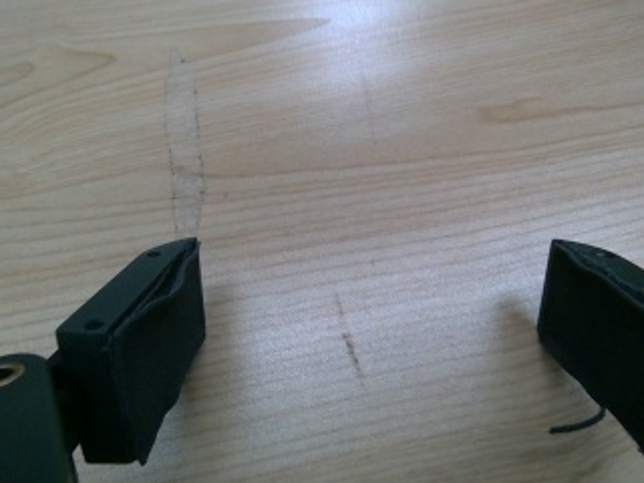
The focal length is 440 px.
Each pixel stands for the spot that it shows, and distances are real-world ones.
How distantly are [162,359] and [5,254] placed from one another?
0.073 metres

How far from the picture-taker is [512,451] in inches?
3.59

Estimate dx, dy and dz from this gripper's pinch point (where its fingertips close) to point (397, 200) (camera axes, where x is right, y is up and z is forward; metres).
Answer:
(0.008, 0.019, 0.006)

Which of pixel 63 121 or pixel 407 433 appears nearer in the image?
pixel 407 433

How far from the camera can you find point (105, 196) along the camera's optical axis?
0.123m

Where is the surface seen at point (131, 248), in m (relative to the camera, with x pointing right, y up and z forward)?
(-0.050, -0.002, 0.116)

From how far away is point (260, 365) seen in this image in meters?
0.102

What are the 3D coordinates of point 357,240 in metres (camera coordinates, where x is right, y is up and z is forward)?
(0.009, 0.000, 0.114)

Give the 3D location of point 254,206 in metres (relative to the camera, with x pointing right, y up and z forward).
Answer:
(-0.018, 0.010, 0.120)

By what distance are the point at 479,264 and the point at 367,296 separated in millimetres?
30

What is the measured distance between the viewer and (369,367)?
0.329 feet

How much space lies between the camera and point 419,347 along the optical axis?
0.334ft

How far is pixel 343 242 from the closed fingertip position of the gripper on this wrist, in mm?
10

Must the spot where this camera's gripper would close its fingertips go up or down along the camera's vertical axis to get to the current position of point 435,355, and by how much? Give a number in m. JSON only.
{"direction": "down", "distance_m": 0.019}

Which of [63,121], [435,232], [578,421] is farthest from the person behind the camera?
[63,121]

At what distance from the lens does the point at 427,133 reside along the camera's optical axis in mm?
128

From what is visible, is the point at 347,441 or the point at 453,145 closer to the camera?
the point at 347,441

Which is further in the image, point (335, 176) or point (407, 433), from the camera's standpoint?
point (335, 176)

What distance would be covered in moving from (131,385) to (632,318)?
0.254 ft

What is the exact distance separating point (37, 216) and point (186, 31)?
0.079 m

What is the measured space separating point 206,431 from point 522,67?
140mm

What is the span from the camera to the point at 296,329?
105 millimetres

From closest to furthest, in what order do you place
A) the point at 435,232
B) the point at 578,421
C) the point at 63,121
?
the point at 578,421 → the point at 435,232 → the point at 63,121

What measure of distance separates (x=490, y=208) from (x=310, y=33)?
0.280 feet

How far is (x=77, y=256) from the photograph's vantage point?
11.5 cm

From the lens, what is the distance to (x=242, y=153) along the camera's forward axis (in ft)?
0.418

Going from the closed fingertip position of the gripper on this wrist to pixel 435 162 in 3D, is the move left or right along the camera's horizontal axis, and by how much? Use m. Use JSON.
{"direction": "right", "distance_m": 0.020}
